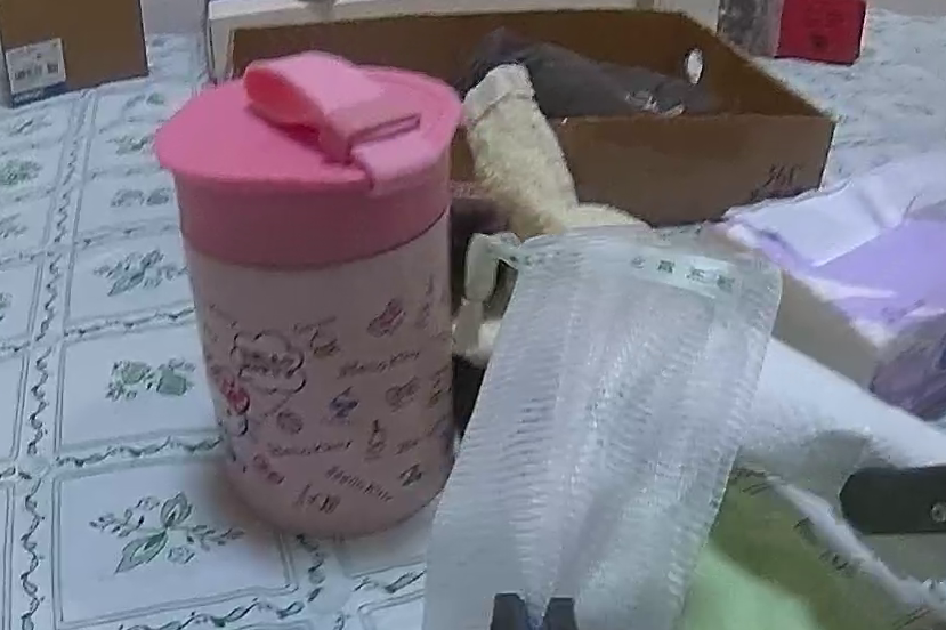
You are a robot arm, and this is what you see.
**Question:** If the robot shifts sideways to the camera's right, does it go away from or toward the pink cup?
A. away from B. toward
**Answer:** A

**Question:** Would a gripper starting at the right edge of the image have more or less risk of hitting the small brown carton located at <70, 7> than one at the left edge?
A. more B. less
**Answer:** B

